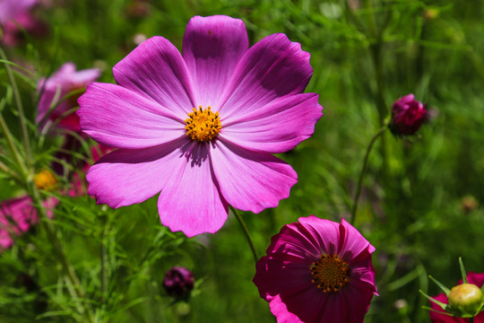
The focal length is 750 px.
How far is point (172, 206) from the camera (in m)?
0.229
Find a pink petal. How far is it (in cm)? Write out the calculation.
Pixel: (125, 117)
Edges: (80, 105), (184, 134)
Apparent size = √((184 - 80)² + (134 - 105)²) = 108 px
True size ≈ 3.5 cm
Distance = focal length · true size / apparent size = 750 · 3.5 / 108 = 24.3 cm
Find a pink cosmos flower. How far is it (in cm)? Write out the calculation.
Pixel: (201, 124)
Edges: (88, 174), (310, 75)
Apparent size = √((310 - 88)² + (174 - 75)²) = 243 px
True size ≈ 7.9 cm
Distance = focal length · true size / apparent size = 750 · 7.9 / 243 = 24.4 cm
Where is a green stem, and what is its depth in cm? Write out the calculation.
Pixel: (363, 172)
Edges: (350, 222), (384, 125)
Apparent size = √((384 - 350)² + (222 - 125)²) = 103 px
True size ≈ 3.6 cm
Distance = focal length · true size / apparent size = 750 · 3.6 / 103 = 26.2 cm
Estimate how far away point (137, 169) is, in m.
0.239
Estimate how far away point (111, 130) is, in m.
0.241
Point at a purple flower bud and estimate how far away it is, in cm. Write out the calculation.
Pixel: (407, 115)
Edges: (398, 134), (414, 97)
Apparent size = √((414 - 398)² + (134 - 97)²) = 40 px
True size ≈ 1.4 cm
Distance = focal length · true size / apparent size = 750 · 1.4 / 40 = 26.2 cm
